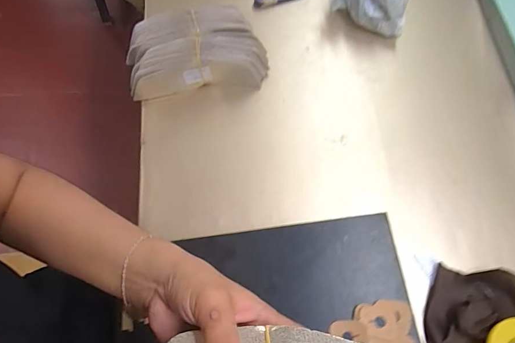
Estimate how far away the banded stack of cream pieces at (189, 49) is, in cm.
47.6
